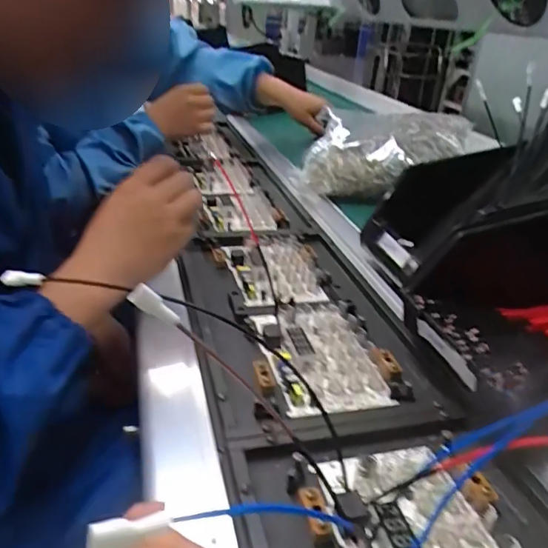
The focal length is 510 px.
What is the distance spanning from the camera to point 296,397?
391 millimetres

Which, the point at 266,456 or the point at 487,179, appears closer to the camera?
the point at 266,456

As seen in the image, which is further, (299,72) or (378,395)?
(299,72)

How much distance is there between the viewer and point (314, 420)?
0.38 metres

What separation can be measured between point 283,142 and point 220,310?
2.764 ft

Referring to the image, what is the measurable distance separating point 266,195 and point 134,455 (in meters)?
0.43

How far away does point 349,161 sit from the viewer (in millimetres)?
800

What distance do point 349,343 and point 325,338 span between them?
0.92 inches

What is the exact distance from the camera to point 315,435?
1.163 ft

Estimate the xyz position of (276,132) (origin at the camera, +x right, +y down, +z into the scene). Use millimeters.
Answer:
(6, -345, 1238)

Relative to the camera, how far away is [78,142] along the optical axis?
799 millimetres

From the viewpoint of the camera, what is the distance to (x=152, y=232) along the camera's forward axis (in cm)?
45.4

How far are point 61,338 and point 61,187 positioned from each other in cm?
44.2

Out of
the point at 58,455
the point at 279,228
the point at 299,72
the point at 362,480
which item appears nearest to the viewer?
the point at 362,480

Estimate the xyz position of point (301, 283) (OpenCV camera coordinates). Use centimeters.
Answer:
(3.1, 1.0, 56.8)

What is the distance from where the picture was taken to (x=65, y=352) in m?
0.41

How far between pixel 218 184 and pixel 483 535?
25.66 inches

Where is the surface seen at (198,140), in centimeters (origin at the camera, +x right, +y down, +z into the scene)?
(-14.9, -26.2, 99.2)

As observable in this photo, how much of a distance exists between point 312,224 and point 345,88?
2.288ft

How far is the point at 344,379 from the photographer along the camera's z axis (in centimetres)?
42.4

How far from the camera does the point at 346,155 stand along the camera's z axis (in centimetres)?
79.2

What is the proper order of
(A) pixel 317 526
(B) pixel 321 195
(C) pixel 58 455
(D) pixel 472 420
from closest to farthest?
(A) pixel 317 526, (D) pixel 472 420, (C) pixel 58 455, (B) pixel 321 195
